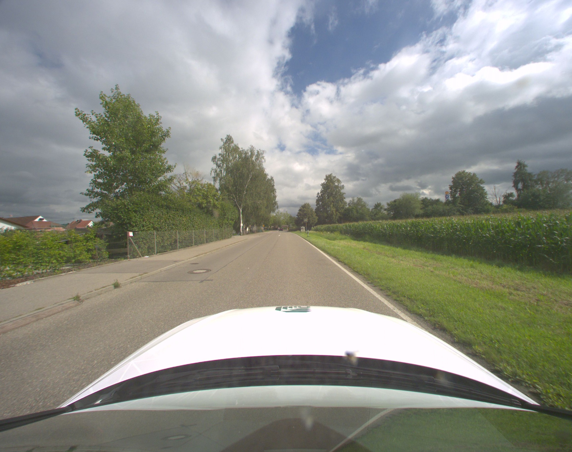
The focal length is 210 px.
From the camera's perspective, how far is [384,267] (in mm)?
7099

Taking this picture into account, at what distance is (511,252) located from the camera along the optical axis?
30.7 ft

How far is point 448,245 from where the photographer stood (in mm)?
11984

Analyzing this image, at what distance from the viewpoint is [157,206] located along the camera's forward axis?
473 inches

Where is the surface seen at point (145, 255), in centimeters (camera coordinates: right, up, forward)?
(-739, -153, 1093)

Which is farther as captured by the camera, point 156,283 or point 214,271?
point 214,271

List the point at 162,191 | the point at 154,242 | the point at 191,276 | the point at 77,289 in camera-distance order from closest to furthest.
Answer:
the point at 77,289 < the point at 191,276 < the point at 154,242 < the point at 162,191

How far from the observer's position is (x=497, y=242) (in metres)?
8.93

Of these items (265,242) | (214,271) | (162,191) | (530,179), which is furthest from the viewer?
(530,179)

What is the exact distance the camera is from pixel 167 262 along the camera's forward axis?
8.66 metres

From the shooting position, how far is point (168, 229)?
13.2 metres

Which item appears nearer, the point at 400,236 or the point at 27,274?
the point at 27,274

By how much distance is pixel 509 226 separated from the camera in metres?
8.48

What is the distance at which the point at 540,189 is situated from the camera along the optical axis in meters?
71.9

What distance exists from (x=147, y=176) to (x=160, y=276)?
29.8 ft

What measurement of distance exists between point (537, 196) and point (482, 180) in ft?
51.3

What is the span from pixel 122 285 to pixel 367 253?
9733mm

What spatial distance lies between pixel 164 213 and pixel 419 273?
13014 millimetres

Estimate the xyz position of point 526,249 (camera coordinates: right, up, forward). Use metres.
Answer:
(8.82, -0.92, 7.99)

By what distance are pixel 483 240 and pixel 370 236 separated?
1108cm

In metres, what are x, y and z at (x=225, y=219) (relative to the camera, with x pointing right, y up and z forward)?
(-7.41, 0.63, 24.51)

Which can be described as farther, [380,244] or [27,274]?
[380,244]

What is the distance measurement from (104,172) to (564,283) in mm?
19347
